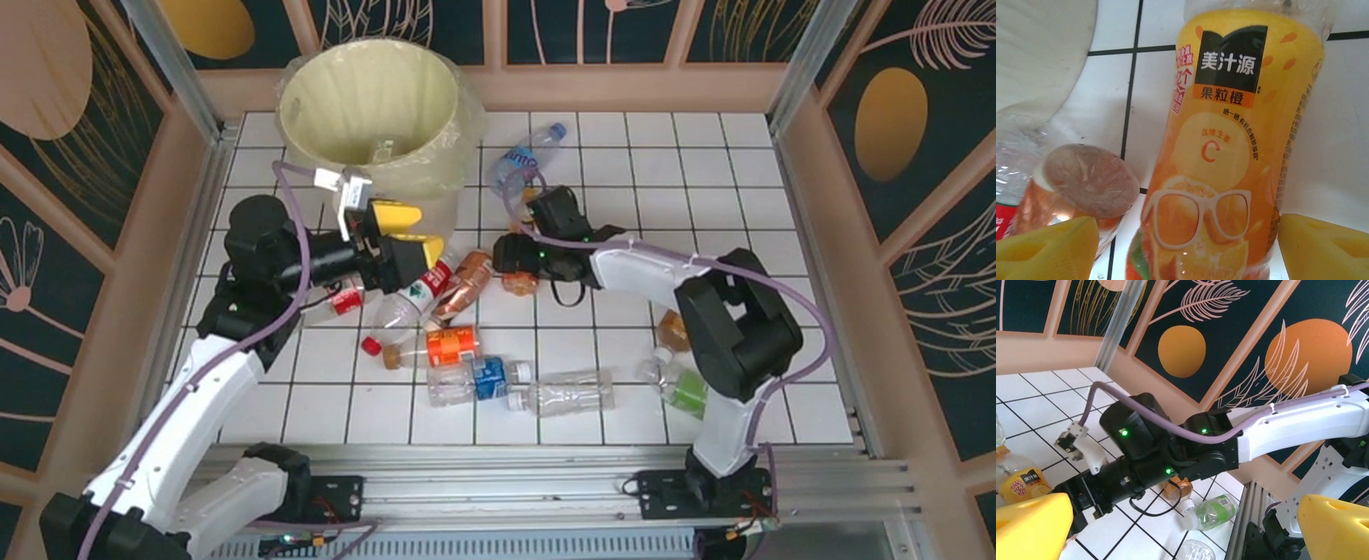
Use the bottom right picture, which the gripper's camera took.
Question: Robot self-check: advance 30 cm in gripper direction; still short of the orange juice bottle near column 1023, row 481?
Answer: No.

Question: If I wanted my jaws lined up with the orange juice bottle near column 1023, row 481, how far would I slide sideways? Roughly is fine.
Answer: Left by 24 cm.

